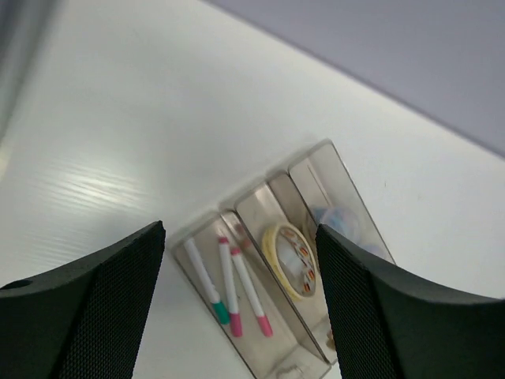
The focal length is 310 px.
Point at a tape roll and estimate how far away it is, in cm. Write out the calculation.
Location: (286, 249)
Edges: (272, 226), (313, 294)
Size in pixels = sqrt((313 - 272)**2 + (294 - 226)**2) = 79 px
Actual size ~ 10.6 cm
Distance = focal length * actual size / size in pixels = 310 * 10.6 / 79 = 41.6 cm
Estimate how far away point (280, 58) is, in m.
0.423
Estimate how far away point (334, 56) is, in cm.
45.5
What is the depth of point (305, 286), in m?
0.393
